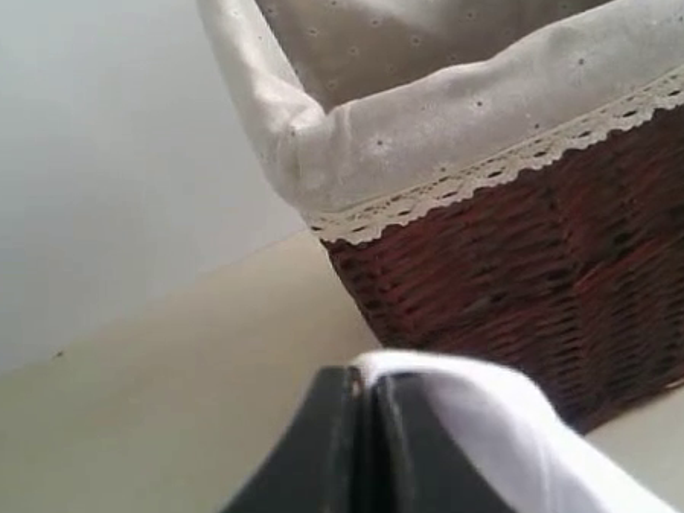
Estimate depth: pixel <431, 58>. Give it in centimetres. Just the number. 54.2
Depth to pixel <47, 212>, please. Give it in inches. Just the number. 28.1
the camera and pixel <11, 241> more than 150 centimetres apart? no
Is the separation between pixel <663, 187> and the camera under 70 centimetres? yes
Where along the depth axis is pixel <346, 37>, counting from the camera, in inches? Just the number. 20.2
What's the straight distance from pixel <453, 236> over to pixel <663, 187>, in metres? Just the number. 0.120
